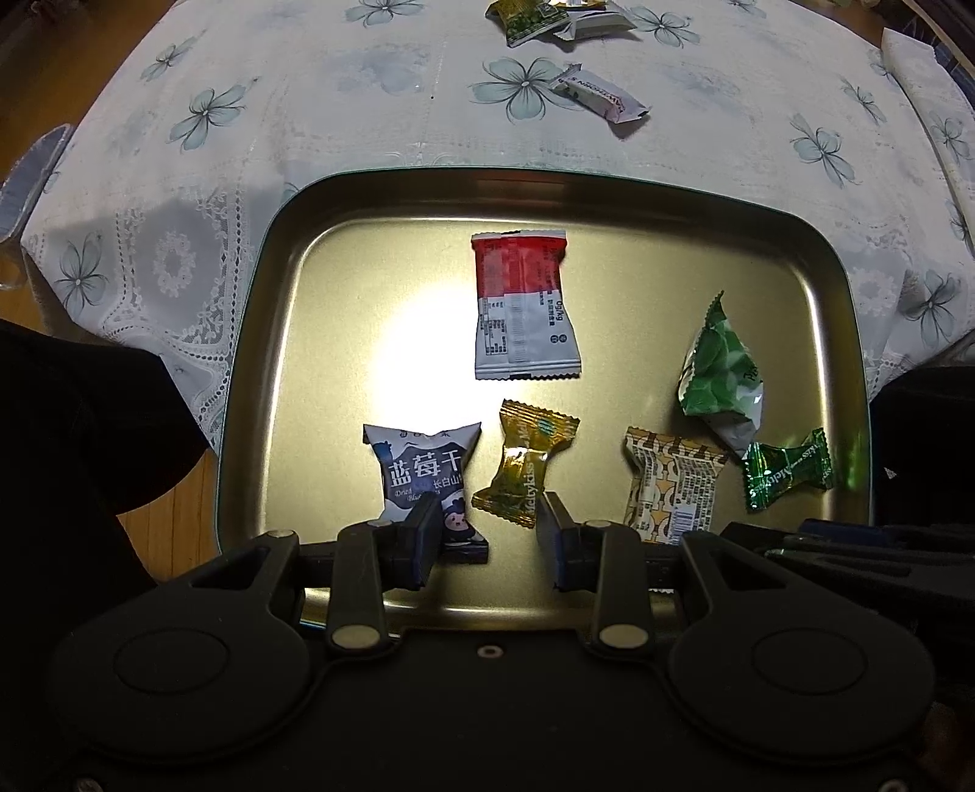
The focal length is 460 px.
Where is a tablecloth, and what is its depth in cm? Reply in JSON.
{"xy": [304, 109], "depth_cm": 25.5}
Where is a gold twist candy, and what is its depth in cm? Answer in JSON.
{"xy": [525, 466], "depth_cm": 18.6}
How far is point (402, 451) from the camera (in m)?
0.18
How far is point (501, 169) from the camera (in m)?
0.20
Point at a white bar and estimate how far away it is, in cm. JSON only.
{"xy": [601, 99], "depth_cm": 24.4}
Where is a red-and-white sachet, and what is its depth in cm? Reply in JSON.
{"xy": [523, 304], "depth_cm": 20.7}
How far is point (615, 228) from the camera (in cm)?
22.7
